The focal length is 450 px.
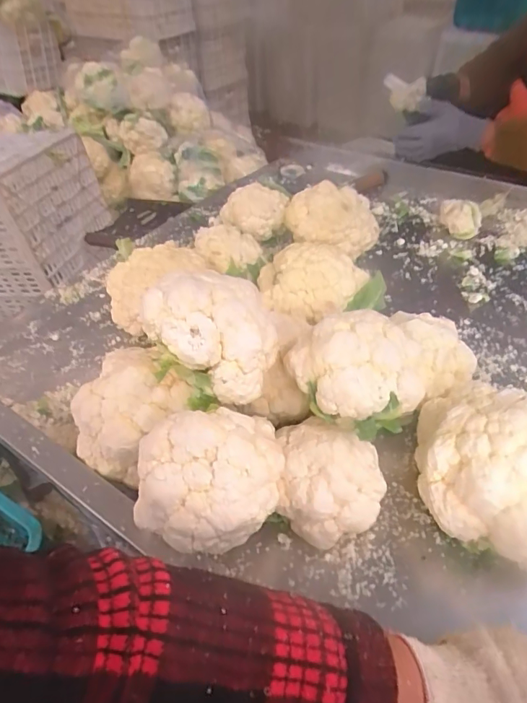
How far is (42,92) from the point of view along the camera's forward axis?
2.043 metres

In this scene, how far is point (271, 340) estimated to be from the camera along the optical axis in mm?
497

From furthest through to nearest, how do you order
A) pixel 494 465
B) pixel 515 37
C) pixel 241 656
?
pixel 515 37, pixel 494 465, pixel 241 656

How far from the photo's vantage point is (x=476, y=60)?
1062 millimetres

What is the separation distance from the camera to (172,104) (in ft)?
4.817

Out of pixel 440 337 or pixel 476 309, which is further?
pixel 476 309

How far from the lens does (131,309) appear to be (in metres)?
0.698

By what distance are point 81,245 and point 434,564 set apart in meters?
1.098

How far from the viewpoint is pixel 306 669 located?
290 millimetres

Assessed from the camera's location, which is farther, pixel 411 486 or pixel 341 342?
pixel 411 486

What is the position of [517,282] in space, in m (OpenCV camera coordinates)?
(0.479, -0.130, 0.852)

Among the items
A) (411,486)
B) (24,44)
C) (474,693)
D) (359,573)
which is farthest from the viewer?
(24,44)

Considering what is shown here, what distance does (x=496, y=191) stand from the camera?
1007 mm

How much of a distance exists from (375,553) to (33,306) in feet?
2.281

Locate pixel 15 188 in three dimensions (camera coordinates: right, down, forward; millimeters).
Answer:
(-541, -355, 987)

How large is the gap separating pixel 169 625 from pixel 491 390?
0.407 m

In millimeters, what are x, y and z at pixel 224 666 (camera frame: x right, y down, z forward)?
(-23, 189, 272)

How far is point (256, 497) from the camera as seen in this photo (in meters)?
0.409

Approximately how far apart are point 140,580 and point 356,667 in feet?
0.515

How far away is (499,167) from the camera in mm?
962

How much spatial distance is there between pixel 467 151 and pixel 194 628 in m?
1.015

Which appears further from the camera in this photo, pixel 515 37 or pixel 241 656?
pixel 515 37

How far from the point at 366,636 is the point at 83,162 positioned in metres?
1.211
